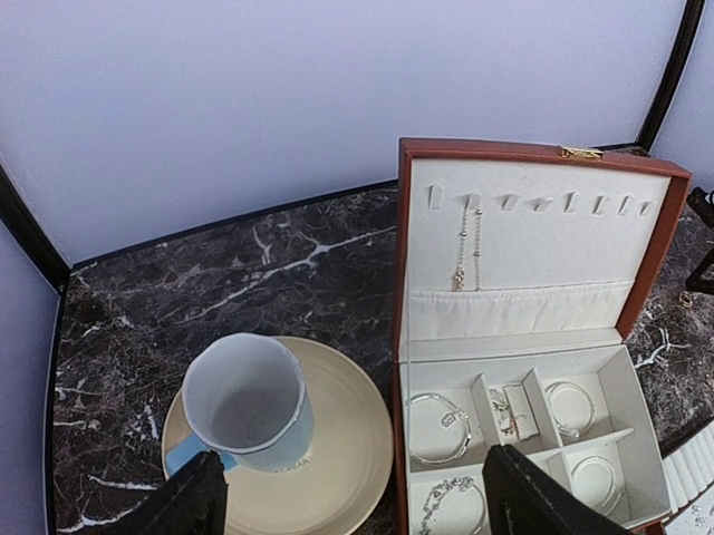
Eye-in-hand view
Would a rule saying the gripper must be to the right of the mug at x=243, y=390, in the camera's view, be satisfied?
Yes
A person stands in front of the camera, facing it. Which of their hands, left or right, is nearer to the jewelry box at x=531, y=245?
Left
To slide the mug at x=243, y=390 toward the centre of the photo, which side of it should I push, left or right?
Left
